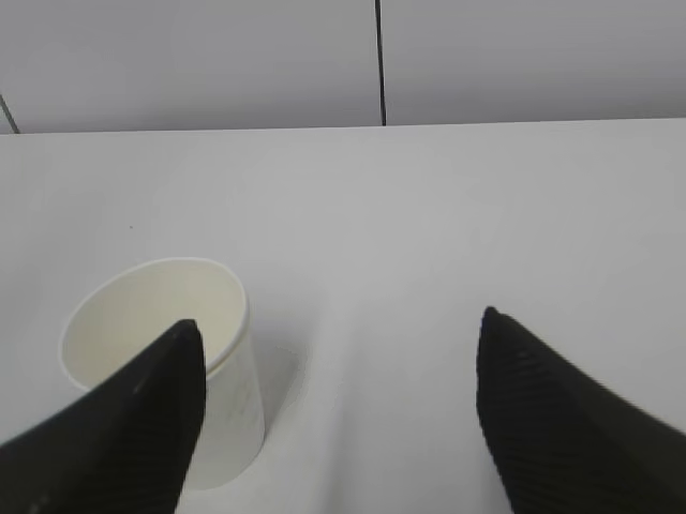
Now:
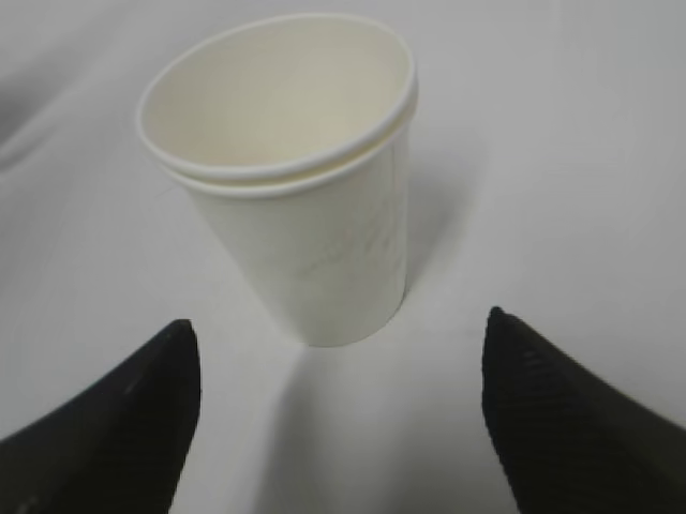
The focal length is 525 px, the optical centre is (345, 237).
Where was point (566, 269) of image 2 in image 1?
[376, 399]
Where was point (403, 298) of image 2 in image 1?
[266, 439]
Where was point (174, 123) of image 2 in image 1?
[87, 352]
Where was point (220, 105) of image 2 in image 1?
[118, 326]
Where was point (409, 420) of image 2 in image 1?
out of view
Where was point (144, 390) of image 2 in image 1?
on the gripper
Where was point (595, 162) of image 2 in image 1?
[394, 312]
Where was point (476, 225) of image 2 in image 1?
[316, 372]
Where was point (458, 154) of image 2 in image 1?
[302, 314]
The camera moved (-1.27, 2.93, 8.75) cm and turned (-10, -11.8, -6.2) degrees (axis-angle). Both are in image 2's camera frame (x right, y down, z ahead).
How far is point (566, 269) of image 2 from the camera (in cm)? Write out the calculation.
Match in image 1: (376, 399)
Lens distortion: small
Without the rotation = (376, 399) rotated by (10, 11.8, 6.2) degrees = (471, 314)
Disparity in x = 471 − 566 = -95 px
Pixels from centre = 471 − 345 = 126 px
Depth = (focal length × move right − pixels from centre × move ahead) ÷ disparity = (525 × (-1.27) − 126 × 8.75) ÷ (-95) = (-666.75 − 1102.5) ÷ (-95) = -1769.25 ÷ (-95) = 18.6 cm
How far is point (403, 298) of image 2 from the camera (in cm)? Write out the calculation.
Match in image 1: (266, 439)
Lens distortion: small
Without the rotation = (266, 439) rotated by (10, 11.8, 6.2) degrees = (361, 334)
Disparity in x = 361 − 403 = -42 px
Pixels from centre = 361 − 345 = 16 px
Depth = (focal length × move right − pixels from centre × move ahead) ÷ disparity = (525 × (-1.27) − 16 × 8.75) ÷ (-42) = (-666.75 − 140) ÷ (-42) = -806.75 ÷ (-42) = 19.2 cm
